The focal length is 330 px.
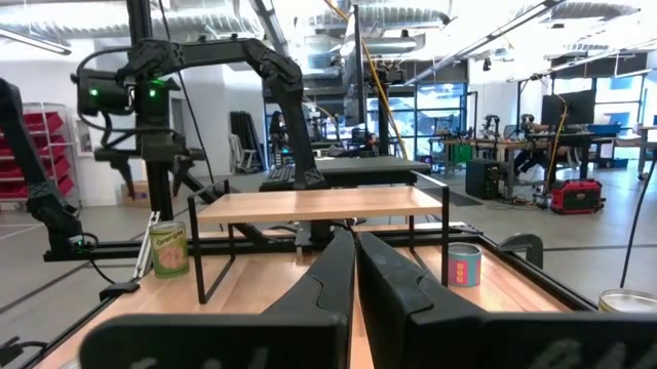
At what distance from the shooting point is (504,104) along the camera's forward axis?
540.3 cm

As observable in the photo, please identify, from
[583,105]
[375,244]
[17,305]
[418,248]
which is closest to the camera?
[375,244]

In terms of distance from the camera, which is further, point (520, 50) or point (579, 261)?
point (520, 50)

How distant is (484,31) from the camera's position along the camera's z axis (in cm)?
500.4

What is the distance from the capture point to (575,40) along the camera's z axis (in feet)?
16.440

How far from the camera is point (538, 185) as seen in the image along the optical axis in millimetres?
4679

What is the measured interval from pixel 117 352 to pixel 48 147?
6391 mm

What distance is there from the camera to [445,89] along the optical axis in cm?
545.7

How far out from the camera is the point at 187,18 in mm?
4142

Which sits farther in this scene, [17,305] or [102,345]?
[17,305]

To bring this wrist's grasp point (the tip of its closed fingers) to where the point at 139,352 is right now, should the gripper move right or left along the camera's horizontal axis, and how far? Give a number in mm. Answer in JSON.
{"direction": "left", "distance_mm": 31}

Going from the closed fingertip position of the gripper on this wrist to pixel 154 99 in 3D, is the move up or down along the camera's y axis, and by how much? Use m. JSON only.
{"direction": "up", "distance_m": 0.167}

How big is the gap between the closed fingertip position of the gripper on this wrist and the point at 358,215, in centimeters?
41.8

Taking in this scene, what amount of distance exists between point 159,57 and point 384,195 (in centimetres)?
45.9

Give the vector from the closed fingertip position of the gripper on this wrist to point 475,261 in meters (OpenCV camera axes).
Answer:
(0.243, 0.107, 0.453)

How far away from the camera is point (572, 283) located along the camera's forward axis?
236.3cm

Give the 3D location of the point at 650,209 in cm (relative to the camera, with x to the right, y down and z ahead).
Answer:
(385.5, 26.2, 393.7)

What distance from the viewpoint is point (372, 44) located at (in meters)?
5.208

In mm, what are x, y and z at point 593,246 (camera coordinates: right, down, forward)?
(2430, 535, 2999)

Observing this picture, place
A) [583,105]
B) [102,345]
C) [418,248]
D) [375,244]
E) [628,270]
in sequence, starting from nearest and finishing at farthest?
[102,345] < [375,244] < [418,248] < [628,270] < [583,105]

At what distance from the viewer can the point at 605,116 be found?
507.2 cm

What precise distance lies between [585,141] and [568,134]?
0.259 m

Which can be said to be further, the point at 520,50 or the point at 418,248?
the point at 520,50

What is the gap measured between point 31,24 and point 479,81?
249.05 inches

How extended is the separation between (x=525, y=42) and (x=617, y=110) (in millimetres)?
1747

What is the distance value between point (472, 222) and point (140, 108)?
12.769 ft

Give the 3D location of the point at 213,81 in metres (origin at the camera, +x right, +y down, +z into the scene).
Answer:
(-1.859, -1.752, 5.498)
